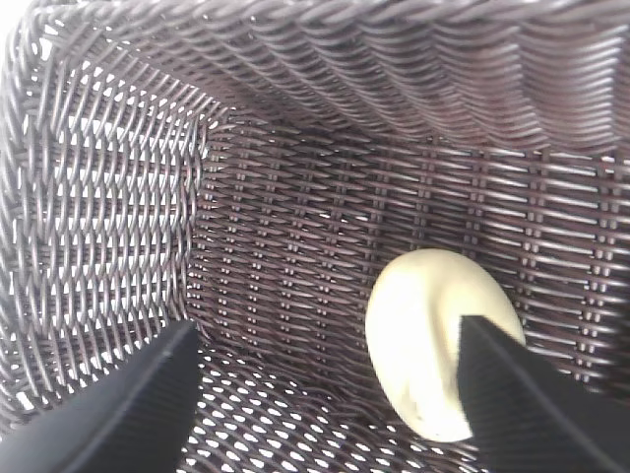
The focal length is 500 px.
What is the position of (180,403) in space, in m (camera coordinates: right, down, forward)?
(-0.029, 0.038, 0.108)

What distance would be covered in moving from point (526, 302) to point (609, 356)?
0.113 feet

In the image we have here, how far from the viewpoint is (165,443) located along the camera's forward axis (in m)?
0.100

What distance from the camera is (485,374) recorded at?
10.4 centimetres

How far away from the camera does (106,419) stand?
0.078m

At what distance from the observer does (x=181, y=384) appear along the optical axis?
0.108 metres

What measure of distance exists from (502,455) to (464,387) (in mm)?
20

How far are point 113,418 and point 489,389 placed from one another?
0.071 metres

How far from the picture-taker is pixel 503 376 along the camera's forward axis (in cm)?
9.6

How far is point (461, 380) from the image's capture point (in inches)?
4.73

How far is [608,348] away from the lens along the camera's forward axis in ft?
0.633

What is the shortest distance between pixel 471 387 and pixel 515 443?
0.021 m

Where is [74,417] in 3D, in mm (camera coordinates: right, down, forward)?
(-38, 30, 79)

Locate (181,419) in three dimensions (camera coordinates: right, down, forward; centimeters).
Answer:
(-2.9, 4.1, 10.9)

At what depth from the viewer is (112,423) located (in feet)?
0.253

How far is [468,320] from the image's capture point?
0.115 metres
